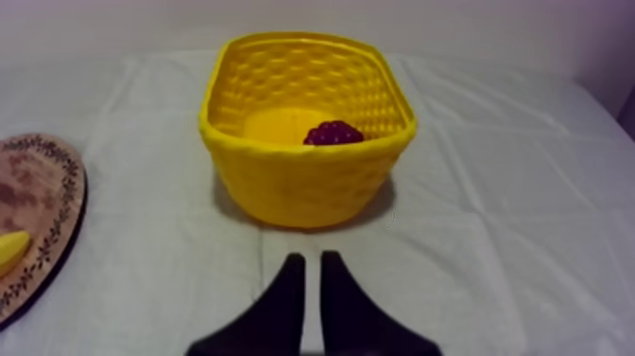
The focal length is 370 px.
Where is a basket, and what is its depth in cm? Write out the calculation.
Pixel: (283, 180)
Edges: (199, 130), (415, 130)
Span in the image = 415 - 199 = 216 px
Actual span ≈ 16.7 cm
Depth = focal length · actual span / span in the image = 370 · 16.7 / 216 = 28.6 cm
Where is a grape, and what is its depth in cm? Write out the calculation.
Pixel: (332, 133)
Edges: (307, 135), (356, 130)
Span in the image = √((356 - 307)² + (135 - 130)²) = 49 px
Actual span ≈ 5.2 cm
Depth = focal length · actual span / span in the image = 370 · 5.2 / 49 = 39.3 cm
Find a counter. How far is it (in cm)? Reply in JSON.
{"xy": [501, 237], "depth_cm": 35.5}
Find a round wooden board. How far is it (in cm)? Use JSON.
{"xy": [39, 204], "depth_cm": 31.1}
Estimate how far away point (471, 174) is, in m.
0.42
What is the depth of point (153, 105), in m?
0.46
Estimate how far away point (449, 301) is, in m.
0.30
